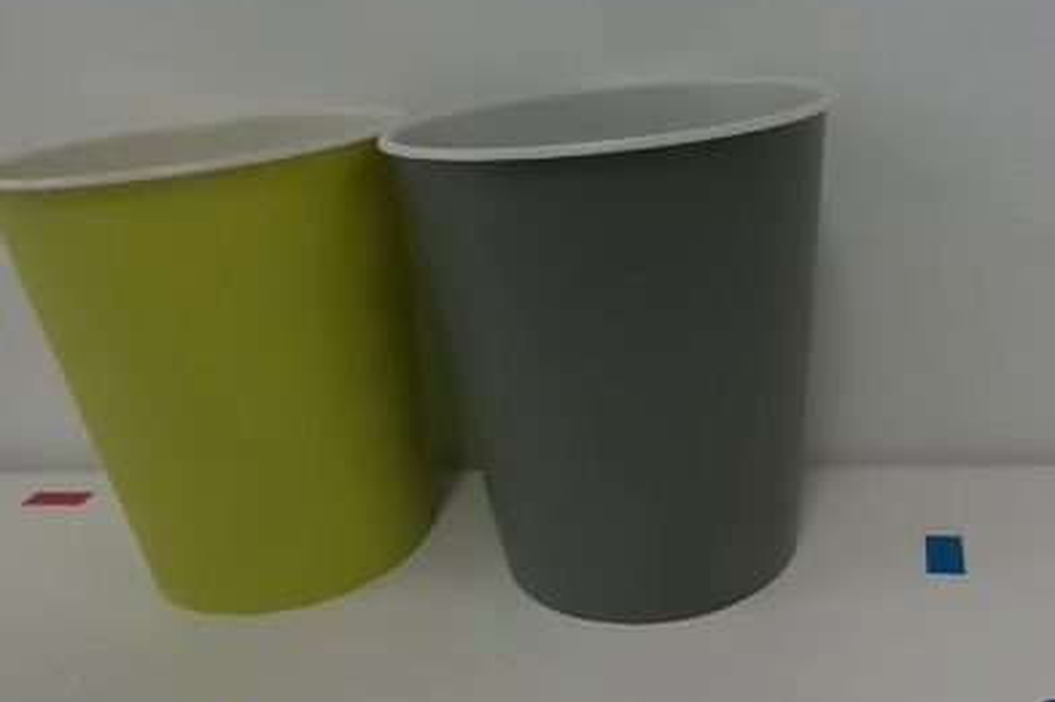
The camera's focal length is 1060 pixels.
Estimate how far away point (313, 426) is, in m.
0.511
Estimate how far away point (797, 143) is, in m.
0.431
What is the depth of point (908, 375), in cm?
62.5
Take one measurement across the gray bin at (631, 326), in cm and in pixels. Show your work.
True span ≈ 28.1 cm
Opposite edges: (600, 93), (666, 616)
Apparent span = sqrt((666 - 600)^2 + (616 - 93)^2) = 527 px
